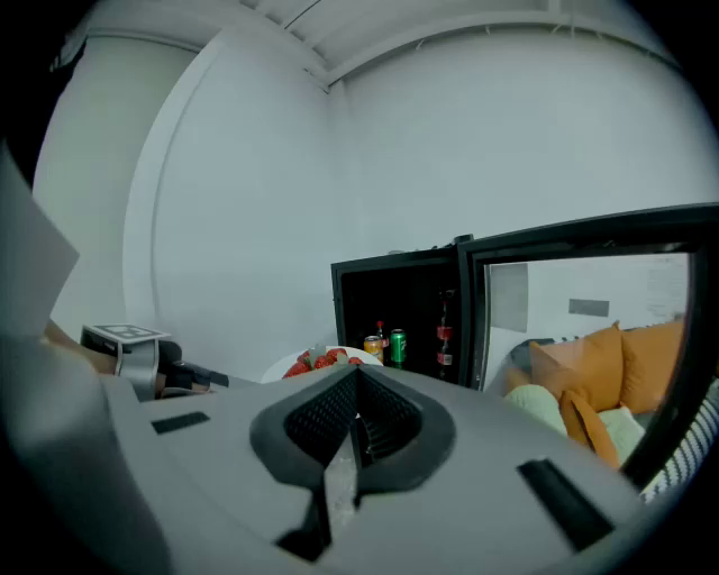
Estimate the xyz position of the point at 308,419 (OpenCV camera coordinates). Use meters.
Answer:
(-0.022, 0.058, 0.060)

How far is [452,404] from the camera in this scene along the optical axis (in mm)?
57

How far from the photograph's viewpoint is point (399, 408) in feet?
0.223

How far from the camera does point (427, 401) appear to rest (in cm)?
6.2

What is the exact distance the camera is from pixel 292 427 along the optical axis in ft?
0.168

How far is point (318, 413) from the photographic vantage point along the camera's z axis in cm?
6.6

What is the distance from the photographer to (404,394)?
6.9cm

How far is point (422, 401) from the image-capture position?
0.062m

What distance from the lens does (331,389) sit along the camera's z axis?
76mm

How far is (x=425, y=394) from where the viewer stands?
6.7 centimetres
